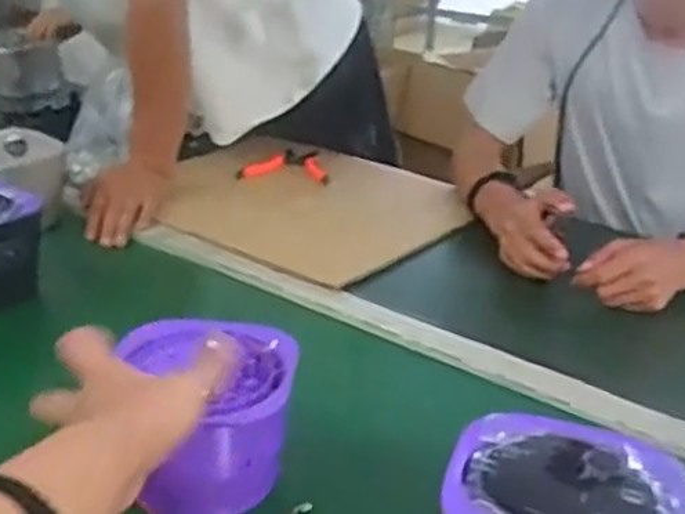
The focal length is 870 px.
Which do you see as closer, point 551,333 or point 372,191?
point 551,333

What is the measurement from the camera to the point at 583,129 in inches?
48.29

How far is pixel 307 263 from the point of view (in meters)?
1.029

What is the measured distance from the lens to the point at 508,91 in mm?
1246

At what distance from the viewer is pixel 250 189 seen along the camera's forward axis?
1.218m

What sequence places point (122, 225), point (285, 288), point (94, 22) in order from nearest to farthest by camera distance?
point (285, 288)
point (122, 225)
point (94, 22)

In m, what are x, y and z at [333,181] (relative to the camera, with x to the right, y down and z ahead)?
(-0.013, -0.110, 1.270)

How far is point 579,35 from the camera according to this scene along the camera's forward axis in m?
1.173

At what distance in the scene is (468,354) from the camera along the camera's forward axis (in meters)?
0.849

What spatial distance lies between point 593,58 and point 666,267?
379 mm

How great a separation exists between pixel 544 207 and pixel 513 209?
0.038 meters

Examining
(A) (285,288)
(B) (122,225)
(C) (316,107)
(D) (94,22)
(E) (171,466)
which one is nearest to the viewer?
(E) (171,466)

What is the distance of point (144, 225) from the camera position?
1106mm

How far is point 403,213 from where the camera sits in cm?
117.4

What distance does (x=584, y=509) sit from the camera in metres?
0.504

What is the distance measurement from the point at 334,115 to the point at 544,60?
13.96 inches

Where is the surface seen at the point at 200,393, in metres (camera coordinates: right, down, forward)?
(-0.081, 0.078, 0.498)

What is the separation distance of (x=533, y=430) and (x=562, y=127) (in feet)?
2.527

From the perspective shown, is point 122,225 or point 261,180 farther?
point 261,180

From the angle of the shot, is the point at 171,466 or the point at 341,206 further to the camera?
the point at 341,206

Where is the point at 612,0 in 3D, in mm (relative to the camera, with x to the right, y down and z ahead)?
(348, -330, 1137)

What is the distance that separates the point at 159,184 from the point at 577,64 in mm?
594

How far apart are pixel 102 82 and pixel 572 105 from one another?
692 millimetres
